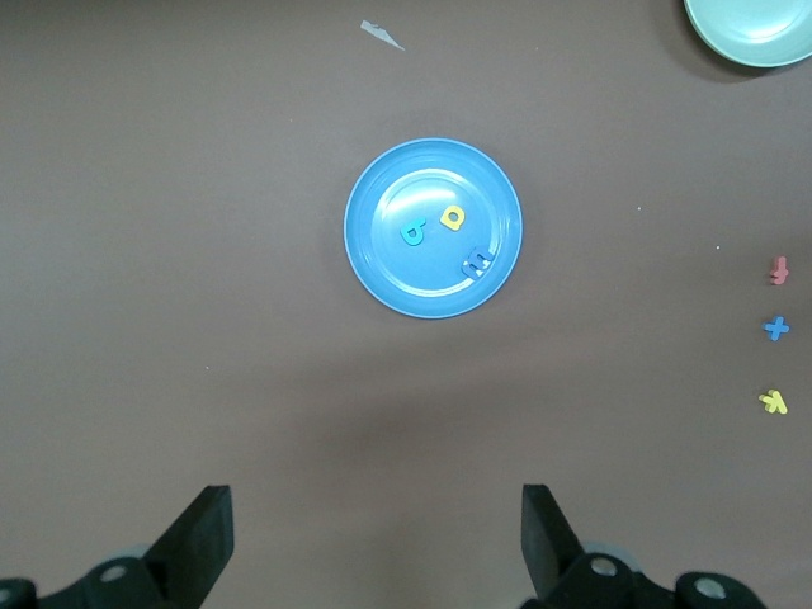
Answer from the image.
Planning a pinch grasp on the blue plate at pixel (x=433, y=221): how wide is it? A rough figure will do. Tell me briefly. Looks like 0.20 m.
